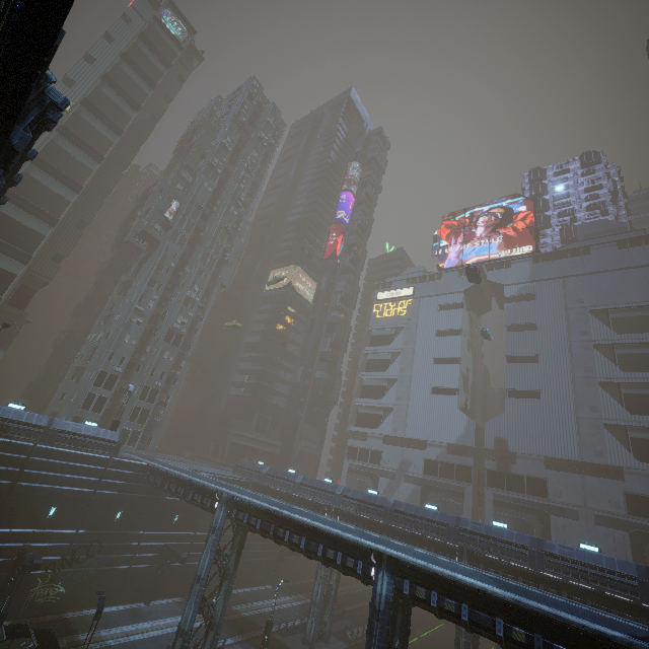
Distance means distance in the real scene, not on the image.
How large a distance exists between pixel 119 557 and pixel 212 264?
42.2m

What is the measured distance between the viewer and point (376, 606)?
15992mm

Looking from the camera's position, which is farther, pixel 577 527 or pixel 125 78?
pixel 125 78

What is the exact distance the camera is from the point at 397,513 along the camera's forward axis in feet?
101

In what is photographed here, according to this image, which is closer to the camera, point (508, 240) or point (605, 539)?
point (605, 539)

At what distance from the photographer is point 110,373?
4328cm

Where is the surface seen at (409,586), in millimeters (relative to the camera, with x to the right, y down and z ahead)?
(4065, 12584, 15578)

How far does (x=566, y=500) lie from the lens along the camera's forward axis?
4353cm

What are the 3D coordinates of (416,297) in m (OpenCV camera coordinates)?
(20.65, -6.05, 73.00)

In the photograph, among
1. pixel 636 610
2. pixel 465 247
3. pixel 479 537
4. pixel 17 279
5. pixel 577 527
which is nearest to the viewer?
pixel 636 610

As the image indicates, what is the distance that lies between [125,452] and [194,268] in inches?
1193

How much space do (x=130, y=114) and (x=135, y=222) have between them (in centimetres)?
1644

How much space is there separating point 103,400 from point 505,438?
191 feet

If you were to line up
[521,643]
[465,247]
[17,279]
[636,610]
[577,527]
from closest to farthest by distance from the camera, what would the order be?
[521,643], [636,610], [17,279], [577,527], [465,247]

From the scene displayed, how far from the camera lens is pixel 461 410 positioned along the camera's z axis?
59.1 meters

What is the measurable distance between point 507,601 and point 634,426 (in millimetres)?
45209

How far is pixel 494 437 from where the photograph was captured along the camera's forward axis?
51.6 m

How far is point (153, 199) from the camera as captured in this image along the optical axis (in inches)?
2200

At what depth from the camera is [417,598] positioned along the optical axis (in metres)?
15.4

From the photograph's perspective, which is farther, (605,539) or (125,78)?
(125,78)

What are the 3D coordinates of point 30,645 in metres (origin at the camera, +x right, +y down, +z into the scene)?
(-17.85, 19.52, 19.73)

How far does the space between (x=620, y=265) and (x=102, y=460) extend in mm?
75216

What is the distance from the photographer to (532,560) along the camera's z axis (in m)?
24.0
